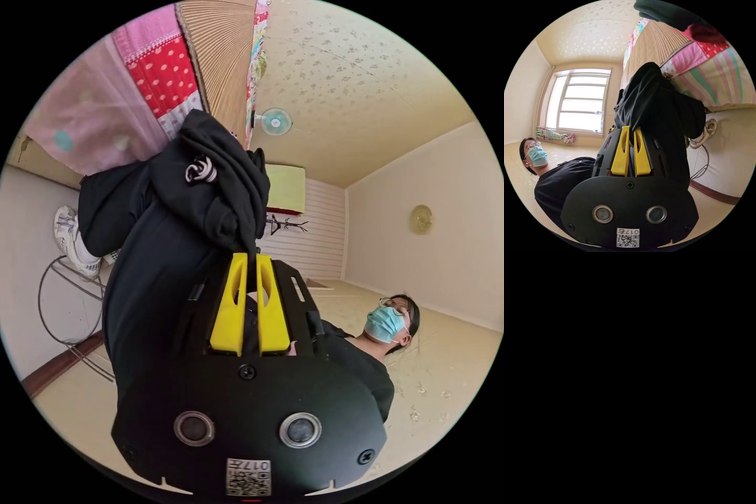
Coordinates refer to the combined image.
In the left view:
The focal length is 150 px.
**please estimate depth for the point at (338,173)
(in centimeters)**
254.1

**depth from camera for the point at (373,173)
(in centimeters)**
214.7

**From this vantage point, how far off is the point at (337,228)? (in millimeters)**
3097

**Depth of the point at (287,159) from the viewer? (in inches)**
94.1

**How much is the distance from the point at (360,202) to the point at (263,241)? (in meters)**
2.375

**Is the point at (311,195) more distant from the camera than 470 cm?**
no

